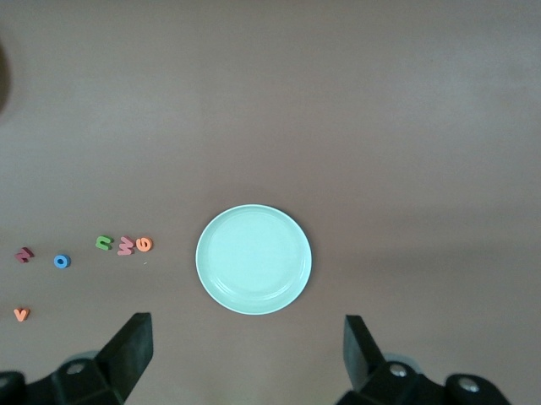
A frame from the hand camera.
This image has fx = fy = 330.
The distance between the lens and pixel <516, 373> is 599 millimetres.
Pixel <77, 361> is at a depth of 110 millimetres.
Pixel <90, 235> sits 589 millimetres from the camera.
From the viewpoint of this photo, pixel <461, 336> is 592 millimetres away.
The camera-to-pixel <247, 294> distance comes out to 590 millimetres.
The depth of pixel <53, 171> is 570 millimetres.
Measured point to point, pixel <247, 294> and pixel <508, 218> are 471 millimetres apart.
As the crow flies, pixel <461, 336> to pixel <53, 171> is 789 millimetres.
